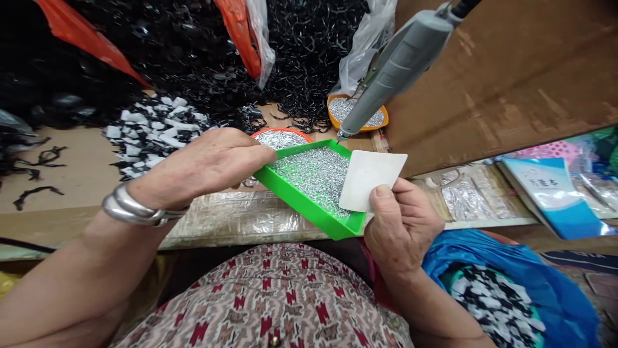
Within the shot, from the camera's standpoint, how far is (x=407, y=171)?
0.324 m

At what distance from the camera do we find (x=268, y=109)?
406 mm

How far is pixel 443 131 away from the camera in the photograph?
0.255 meters

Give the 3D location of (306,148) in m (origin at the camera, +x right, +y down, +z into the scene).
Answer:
(0.001, -0.058, 0.285)

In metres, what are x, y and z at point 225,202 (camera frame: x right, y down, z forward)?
(-0.156, 0.079, 0.293)

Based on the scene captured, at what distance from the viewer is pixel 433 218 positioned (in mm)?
138

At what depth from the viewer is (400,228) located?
0.450 ft

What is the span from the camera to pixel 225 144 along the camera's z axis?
120 millimetres

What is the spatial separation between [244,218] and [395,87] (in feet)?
1.106

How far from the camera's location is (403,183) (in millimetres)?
154

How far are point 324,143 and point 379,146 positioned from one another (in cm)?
15.4

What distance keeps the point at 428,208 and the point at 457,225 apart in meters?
0.325

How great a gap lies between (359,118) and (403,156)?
105mm

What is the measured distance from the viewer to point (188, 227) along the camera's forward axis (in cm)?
26.7

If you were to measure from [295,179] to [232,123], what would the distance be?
0.263m

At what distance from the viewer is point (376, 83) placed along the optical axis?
0.160m

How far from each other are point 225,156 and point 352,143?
1.141 ft

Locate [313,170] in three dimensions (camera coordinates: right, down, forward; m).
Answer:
(0.011, -0.003, 0.239)
